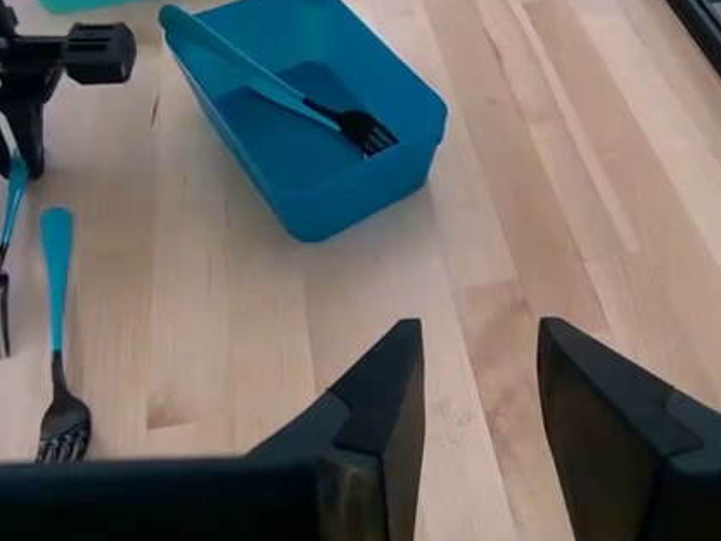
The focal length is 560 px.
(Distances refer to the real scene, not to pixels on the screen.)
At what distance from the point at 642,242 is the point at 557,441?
13.00 inches

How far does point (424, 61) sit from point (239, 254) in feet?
0.779

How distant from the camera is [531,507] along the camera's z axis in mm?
292

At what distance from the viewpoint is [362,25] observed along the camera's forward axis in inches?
15.84

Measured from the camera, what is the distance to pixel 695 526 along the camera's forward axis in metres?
0.051

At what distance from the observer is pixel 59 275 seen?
1.247 feet

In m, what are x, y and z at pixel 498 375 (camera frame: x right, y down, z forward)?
(0.083, 0.063, 0.330)

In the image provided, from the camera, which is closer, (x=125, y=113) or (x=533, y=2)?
(x=125, y=113)

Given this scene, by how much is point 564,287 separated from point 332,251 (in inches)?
6.14

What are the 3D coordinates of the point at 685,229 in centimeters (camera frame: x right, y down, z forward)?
(23.3, -3.0, 37.7)

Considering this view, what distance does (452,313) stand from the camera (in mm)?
353

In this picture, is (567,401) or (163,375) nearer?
(567,401)

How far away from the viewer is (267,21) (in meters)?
0.439

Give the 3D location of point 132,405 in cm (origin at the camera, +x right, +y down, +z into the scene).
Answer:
(-12.8, 7.6, 33.5)

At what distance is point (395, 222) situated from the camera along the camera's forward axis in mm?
392

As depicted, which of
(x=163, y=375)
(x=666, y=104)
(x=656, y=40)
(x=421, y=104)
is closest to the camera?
(x=163, y=375)

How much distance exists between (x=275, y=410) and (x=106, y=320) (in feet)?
0.404

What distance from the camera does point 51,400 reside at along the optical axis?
0.339m

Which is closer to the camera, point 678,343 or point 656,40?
point 678,343

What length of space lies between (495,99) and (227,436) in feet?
1.061

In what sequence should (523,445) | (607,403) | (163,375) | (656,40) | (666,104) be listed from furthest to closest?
(656,40), (666,104), (163,375), (523,445), (607,403)

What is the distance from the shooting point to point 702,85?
450 mm

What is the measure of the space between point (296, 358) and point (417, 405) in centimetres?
26.4
